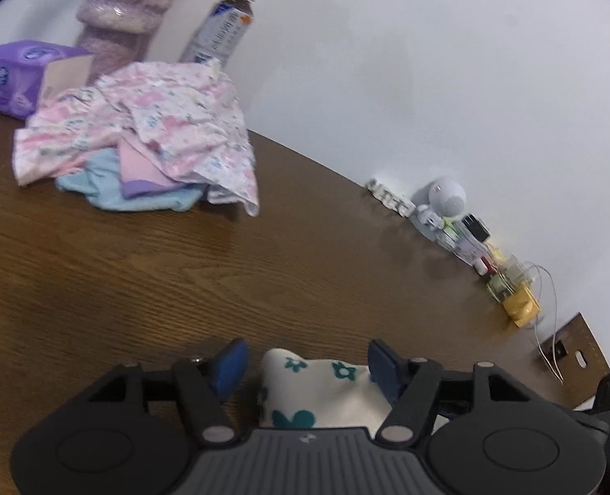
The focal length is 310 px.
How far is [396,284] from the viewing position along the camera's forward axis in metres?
0.369

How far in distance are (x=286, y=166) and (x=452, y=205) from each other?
36.1cm

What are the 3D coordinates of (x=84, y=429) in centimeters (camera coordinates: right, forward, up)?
(-5.1, 4.6, -4.0)

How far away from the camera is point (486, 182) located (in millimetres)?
632

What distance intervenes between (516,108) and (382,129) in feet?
1.105

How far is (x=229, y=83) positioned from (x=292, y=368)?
0.350 metres

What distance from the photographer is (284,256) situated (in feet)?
0.910

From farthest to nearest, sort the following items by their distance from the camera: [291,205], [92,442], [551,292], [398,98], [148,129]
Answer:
[551,292]
[398,98]
[291,205]
[148,129]
[92,442]

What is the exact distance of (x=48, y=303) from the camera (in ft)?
0.398

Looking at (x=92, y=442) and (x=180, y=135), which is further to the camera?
(x=180, y=135)

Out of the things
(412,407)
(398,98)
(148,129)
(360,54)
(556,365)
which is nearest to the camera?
(412,407)

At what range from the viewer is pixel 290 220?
0.332m

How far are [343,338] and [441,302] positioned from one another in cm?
24.6

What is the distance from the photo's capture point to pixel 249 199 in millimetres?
242

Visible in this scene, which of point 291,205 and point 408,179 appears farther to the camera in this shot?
point 408,179

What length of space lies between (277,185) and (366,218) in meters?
0.166

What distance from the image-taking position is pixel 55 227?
154mm

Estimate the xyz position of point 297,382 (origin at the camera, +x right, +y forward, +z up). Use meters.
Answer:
(-0.004, 0.133, -0.063)

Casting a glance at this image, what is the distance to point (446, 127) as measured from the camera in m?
0.538

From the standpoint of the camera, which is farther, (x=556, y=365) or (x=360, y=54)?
(x=556, y=365)

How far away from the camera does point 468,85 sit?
1.560ft

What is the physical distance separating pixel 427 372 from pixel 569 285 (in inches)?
58.01

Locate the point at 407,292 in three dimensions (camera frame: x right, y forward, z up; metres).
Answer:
(0.131, 0.369, -0.057)
